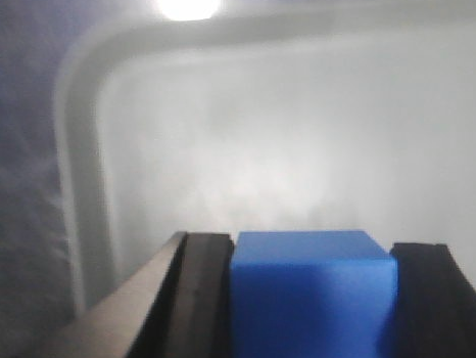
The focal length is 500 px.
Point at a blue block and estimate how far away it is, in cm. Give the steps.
Pixel: (313, 294)
Edge pixels: (232, 329), (392, 329)
Apparent size = 392 - 232 = 160 px
Physical size ≈ 3.2 cm
Depth = focal length * physical size / apparent size = 500 * 3.2 / 160 = 10.0 cm
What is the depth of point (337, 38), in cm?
21.0
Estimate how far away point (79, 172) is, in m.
0.19
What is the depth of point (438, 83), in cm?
21.4
